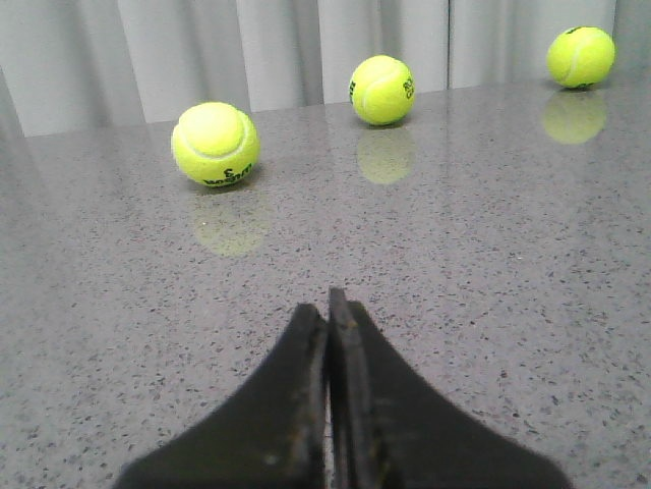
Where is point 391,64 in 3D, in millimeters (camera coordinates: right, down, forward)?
(64, -156, 498)

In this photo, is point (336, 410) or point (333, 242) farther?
point (333, 242)

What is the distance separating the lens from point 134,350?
0.783ft

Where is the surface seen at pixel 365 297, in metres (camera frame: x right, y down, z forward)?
(0.020, 0.039, 0.255)

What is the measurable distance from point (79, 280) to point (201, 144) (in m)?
0.138

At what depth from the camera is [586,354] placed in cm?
20.3

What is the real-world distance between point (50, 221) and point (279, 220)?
0.192 meters

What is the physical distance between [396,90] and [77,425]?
0.400m

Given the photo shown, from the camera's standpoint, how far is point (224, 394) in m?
0.206

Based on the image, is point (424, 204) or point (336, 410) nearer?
point (336, 410)

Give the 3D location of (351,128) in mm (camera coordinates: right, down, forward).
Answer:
(26, -98, 525)

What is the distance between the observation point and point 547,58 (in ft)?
1.879

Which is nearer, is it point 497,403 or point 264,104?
point 497,403

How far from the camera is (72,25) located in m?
0.605

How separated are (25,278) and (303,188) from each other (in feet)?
0.650

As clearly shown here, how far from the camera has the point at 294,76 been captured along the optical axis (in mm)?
632

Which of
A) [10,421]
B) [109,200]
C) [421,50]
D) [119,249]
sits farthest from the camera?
[421,50]

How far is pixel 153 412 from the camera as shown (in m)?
0.203

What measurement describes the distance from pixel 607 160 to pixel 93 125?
0.592 metres

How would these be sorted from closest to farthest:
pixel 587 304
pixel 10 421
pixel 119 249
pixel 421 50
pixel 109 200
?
1. pixel 10 421
2. pixel 587 304
3. pixel 119 249
4. pixel 109 200
5. pixel 421 50

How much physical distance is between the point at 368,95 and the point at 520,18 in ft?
0.863

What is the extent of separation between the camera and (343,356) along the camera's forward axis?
0.092m

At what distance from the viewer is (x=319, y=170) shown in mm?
427
